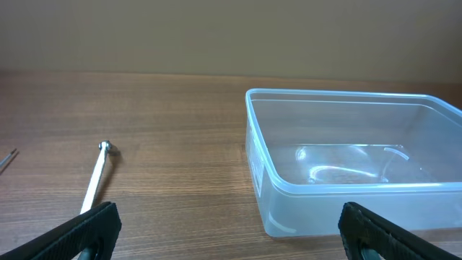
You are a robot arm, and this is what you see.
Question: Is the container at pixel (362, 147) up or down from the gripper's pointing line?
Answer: Down

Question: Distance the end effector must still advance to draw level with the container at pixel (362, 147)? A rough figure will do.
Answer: 28 cm

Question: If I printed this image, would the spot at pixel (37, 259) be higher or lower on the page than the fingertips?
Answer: Lower

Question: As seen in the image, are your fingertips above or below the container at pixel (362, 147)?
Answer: Below

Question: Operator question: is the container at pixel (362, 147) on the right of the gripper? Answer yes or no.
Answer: Yes

